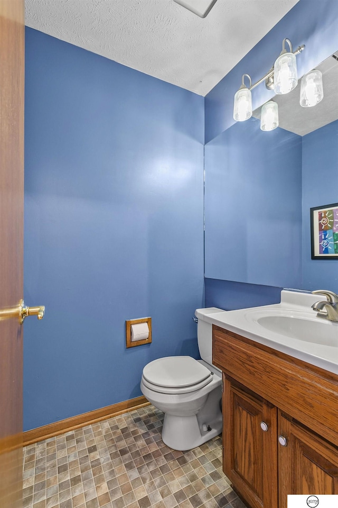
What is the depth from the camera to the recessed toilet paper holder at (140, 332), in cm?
169.6
